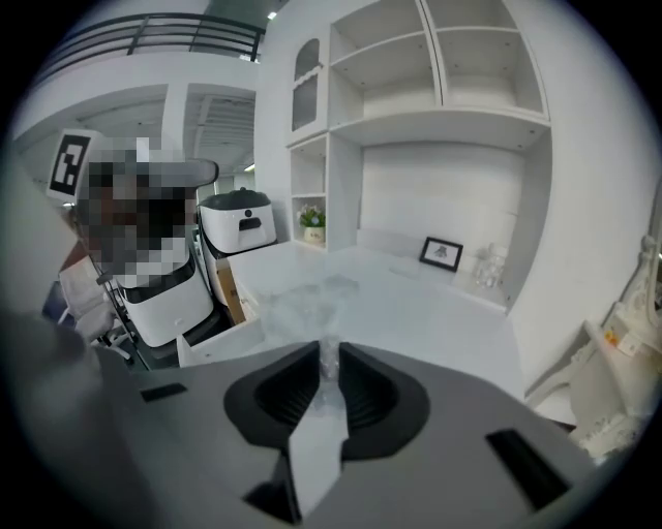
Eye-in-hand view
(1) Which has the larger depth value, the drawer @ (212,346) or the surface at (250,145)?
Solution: The surface at (250,145).
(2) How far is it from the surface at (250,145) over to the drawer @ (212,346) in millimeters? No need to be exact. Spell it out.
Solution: Four thousand seven hundred seventy-seven millimetres.
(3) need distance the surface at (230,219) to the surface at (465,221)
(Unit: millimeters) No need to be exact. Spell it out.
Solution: One thousand two hundred sixty-four millimetres.
